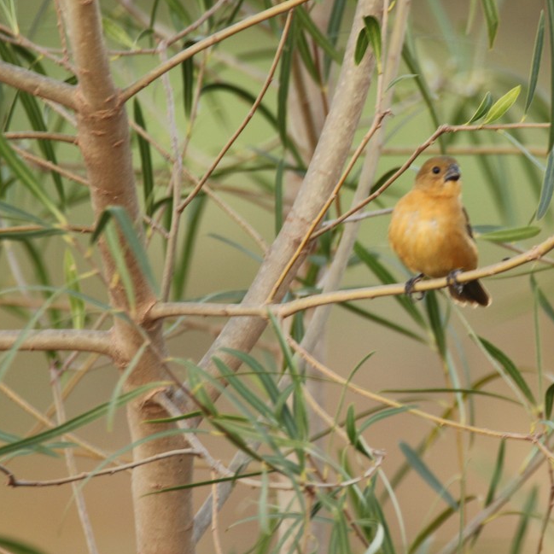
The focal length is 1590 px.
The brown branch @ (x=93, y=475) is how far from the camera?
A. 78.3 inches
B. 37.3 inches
B
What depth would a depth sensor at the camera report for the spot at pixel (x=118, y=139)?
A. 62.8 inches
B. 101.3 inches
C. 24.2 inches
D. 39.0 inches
D
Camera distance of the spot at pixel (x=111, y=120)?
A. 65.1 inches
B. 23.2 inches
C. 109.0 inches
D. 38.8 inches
D
